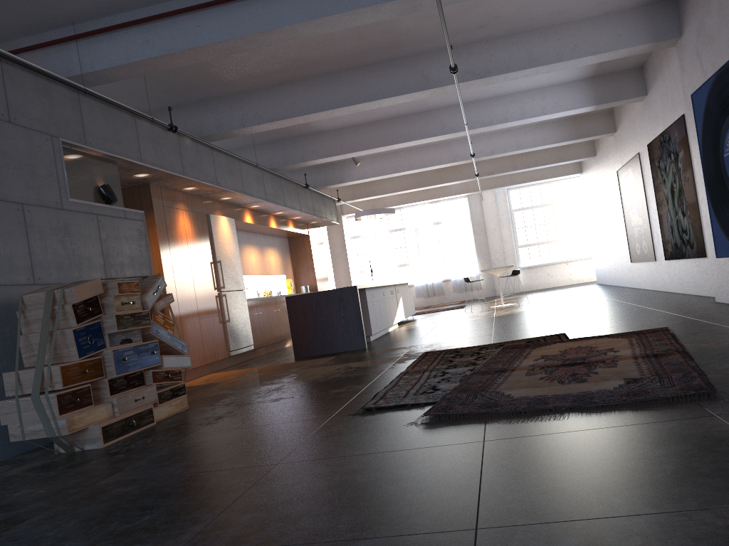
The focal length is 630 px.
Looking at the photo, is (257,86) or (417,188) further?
(417,188)

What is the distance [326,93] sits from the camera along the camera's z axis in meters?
8.92

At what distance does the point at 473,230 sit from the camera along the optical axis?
2288 cm

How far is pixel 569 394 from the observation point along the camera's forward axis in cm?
384

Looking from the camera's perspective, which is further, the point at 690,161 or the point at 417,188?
the point at 417,188

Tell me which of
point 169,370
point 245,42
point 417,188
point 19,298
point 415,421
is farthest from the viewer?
point 417,188

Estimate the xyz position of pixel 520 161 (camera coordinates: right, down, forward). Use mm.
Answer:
(3464, -3372, 16981)

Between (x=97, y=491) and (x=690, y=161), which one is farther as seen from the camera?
(x=690, y=161)

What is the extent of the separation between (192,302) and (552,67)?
597cm

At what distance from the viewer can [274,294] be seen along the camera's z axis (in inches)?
574

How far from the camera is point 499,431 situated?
3.33 metres

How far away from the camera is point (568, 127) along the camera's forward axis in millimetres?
13967

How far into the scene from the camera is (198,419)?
5275 millimetres

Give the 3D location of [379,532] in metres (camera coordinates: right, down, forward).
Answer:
(-0.04, 0.85, 2.19)

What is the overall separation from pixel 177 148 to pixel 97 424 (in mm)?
4563

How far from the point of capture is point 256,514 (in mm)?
2588

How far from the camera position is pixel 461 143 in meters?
14.4

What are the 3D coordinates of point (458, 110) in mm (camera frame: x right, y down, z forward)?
(1212, -3212, 11474)

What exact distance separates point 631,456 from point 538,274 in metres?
20.5

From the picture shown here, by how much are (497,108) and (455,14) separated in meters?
3.97

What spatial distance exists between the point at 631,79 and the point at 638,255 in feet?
13.3

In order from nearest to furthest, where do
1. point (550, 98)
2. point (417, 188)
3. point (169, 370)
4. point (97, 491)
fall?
1. point (97, 491)
2. point (169, 370)
3. point (550, 98)
4. point (417, 188)

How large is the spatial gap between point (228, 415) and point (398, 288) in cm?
901
